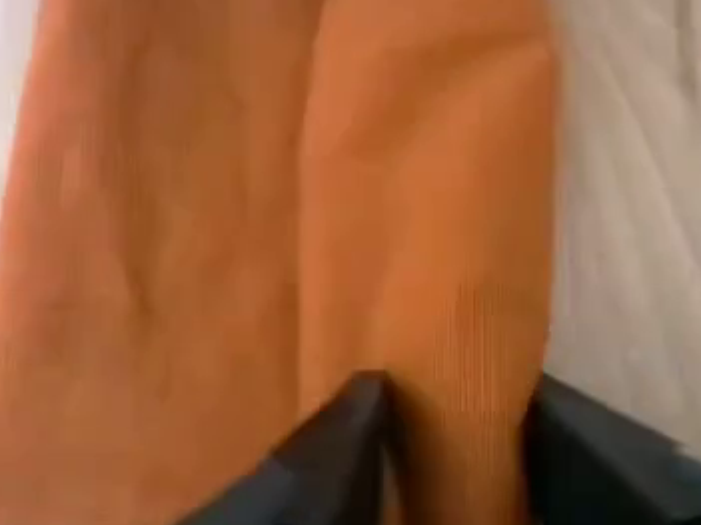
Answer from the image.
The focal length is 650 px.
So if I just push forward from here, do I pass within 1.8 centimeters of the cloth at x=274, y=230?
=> no
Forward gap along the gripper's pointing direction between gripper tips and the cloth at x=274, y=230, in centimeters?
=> around 3.1 centimeters
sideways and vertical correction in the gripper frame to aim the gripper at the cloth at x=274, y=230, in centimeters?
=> 3.3 centimeters left and 2.4 centimeters up
